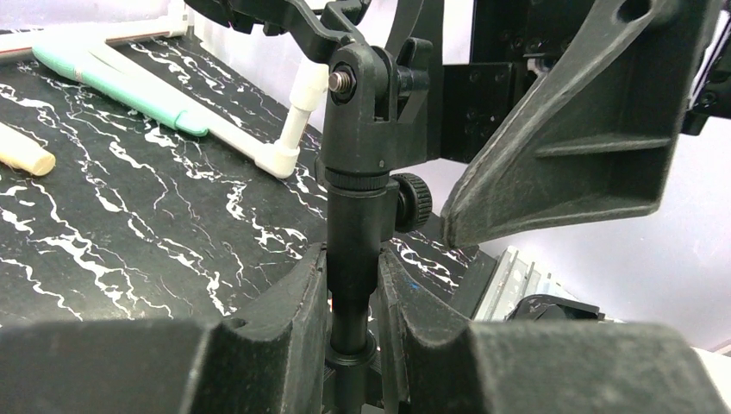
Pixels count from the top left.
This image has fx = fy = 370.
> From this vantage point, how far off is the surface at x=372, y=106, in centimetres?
10.7
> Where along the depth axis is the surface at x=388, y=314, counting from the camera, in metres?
0.085
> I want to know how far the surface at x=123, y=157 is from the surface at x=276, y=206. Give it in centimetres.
18.3
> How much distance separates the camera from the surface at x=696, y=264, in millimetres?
469
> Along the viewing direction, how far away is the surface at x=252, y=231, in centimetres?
42.4
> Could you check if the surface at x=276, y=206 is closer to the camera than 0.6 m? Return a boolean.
True
